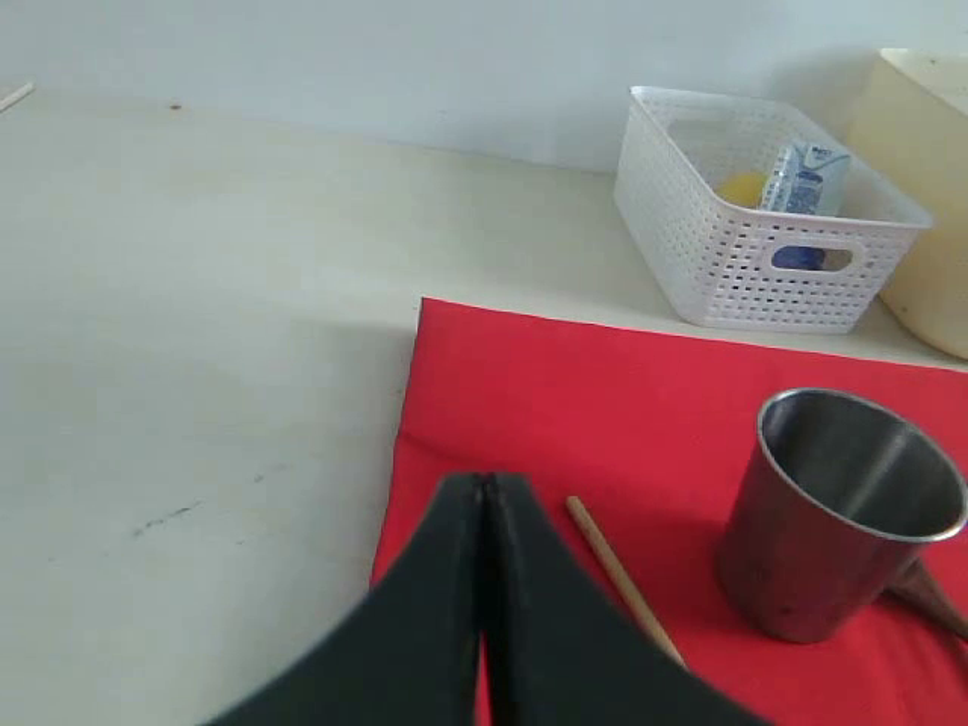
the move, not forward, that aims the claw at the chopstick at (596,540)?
48 millimeters right, 128 millimeters down
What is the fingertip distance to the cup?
roughly 254 millimeters
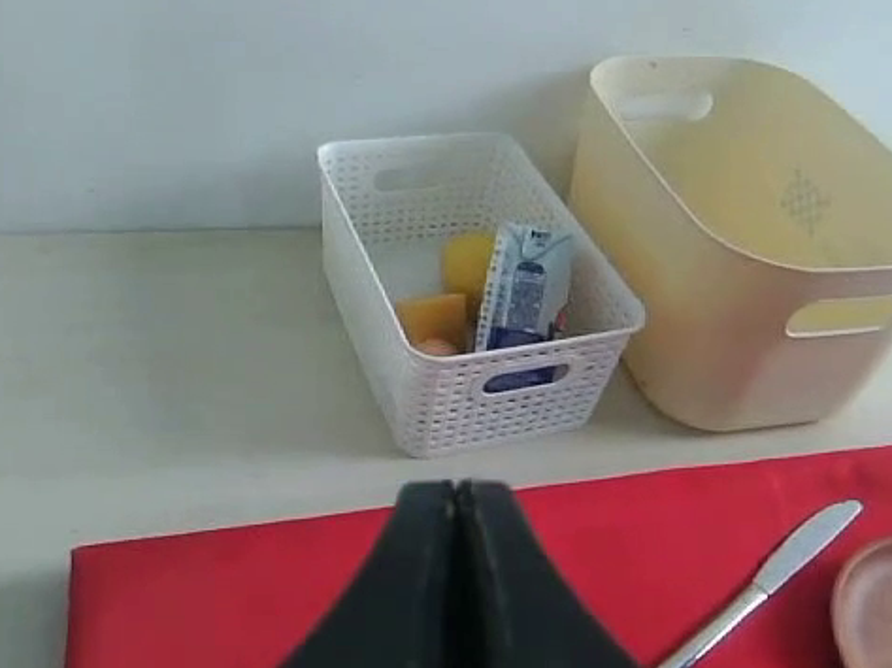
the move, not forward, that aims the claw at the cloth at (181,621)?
124 millimeters left, 210 millimeters down
